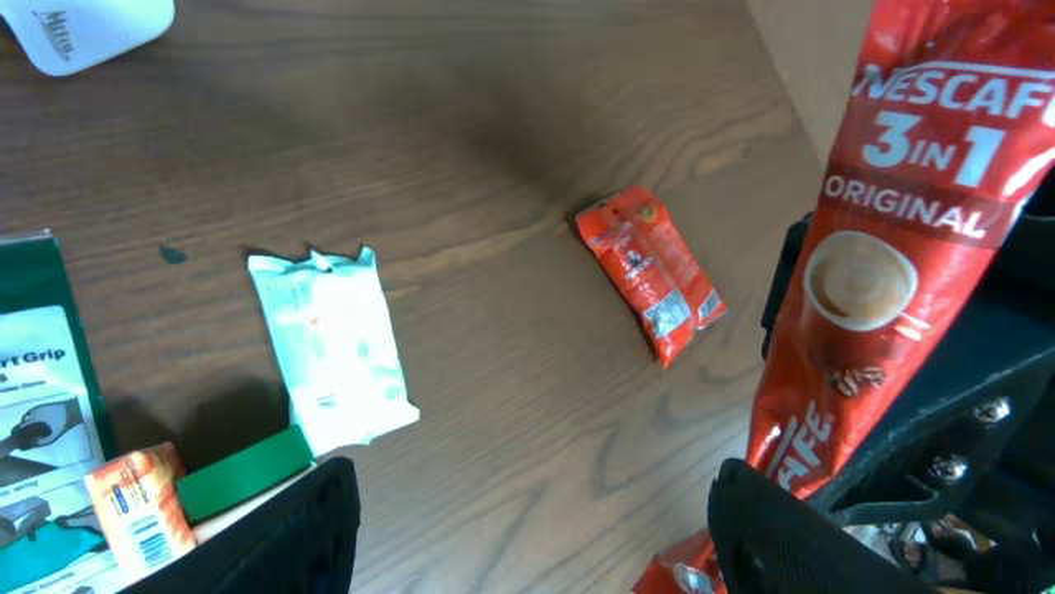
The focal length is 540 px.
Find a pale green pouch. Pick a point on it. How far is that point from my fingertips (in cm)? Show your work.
Where the fingertips would meet: pixel (525, 487), depth ~ 9.5 cm
Pale green pouch: pixel (320, 294), depth ~ 34.6 cm
Ahead = object depth - fingertip depth = 34.6 - 9.5 = 25.1 cm
Right of the fingertips ~ -13.6 cm
Down from the fingertips ~ -3.6 cm
Distance = sqrt(ahead**2 + right**2 + down**2) = sqrt(25.1**2 + (-13.6)**2 + (-3.6)**2) = 28.8 cm
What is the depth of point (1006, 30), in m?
0.086
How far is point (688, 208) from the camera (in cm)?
59.4
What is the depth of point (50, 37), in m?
0.297
